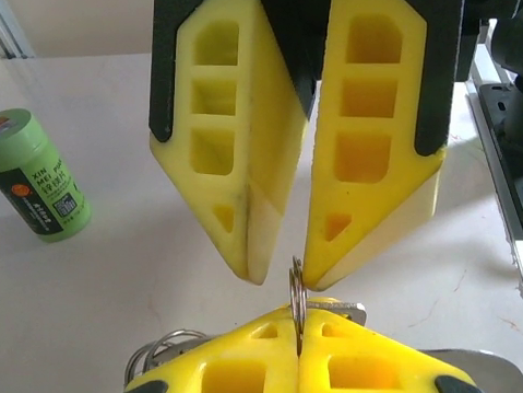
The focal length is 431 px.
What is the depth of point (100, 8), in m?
0.696
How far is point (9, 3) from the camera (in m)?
0.712
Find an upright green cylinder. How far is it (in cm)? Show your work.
Pixel: (29, 174)
Edges: (4, 194), (58, 152)
Span in the image = √((58 - 4)² + (194 - 152)²) = 68 px
Real span ≈ 5.1 cm
Depth = focal length · real span / span in the image = 431 · 5.1 / 68 = 32.3 cm
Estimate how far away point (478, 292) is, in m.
0.294
